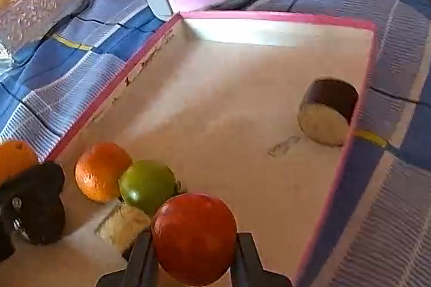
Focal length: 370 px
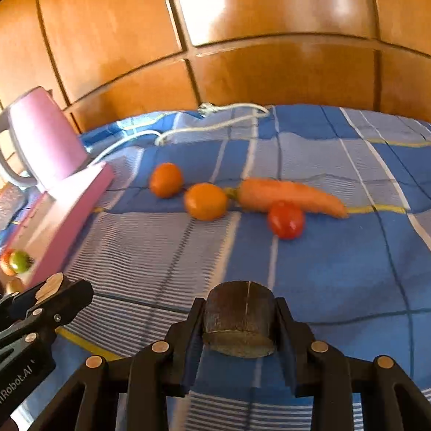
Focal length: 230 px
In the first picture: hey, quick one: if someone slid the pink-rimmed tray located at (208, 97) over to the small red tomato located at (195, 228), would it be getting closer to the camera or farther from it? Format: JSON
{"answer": "closer"}

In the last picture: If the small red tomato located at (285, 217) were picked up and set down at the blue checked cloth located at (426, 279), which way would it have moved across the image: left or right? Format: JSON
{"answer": "right"}

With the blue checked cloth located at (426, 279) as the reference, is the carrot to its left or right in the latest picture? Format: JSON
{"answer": "left"}

